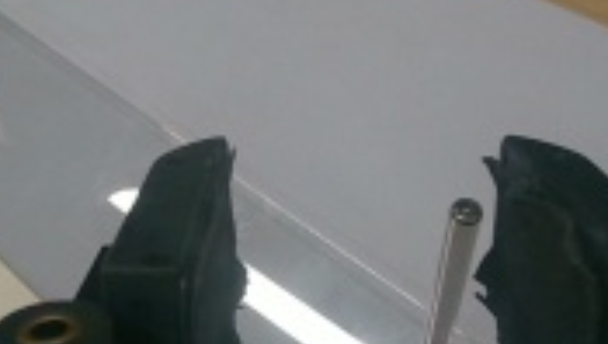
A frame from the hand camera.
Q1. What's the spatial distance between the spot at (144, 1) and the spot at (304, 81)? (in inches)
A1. 3.0 inches.

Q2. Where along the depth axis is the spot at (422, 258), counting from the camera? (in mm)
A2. 215 millimeters.

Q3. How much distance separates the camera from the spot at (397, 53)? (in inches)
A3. 10.6 inches.

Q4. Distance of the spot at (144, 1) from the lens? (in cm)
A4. 29.1 centimeters.

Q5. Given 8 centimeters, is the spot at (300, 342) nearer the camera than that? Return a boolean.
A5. False

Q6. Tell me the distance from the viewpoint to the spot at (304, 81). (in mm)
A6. 261 millimeters.

